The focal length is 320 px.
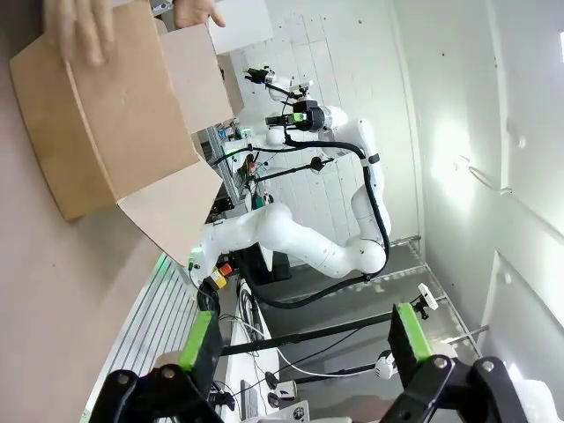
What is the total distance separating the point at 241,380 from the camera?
1.011 meters

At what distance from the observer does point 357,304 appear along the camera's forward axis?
11.747 feet

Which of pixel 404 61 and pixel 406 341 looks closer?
pixel 406 341

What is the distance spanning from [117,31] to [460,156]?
9.342ft

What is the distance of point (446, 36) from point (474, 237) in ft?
5.875

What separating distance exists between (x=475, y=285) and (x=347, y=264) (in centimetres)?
245.1

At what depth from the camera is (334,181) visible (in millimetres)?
3424

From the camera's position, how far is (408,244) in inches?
149.81

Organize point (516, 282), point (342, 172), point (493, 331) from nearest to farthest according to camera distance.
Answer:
1. point (516, 282)
2. point (493, 331)
3. point (342, 172)

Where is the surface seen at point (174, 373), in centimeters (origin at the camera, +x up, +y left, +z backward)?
(-5.3, 3.7, -9.5)

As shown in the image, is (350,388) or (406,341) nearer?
(406,341)

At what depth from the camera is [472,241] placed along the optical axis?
2.619 metres

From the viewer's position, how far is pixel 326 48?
2.732m

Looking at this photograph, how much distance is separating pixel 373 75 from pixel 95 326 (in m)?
3.125

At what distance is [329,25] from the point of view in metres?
2.626

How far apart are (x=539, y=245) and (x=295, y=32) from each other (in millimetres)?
2715

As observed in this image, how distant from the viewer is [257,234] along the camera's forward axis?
99.7 centimetres

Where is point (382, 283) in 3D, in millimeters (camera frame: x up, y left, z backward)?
(-806, -1196, -3672)

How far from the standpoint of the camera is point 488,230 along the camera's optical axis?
7.676 ft

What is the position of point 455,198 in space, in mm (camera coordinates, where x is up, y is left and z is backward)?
(170, -1665, -2783)

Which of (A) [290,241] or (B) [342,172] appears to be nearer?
(A) [290,241]

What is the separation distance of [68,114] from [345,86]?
295.6 cm

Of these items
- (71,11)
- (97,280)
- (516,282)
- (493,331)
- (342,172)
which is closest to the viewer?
(71,11)
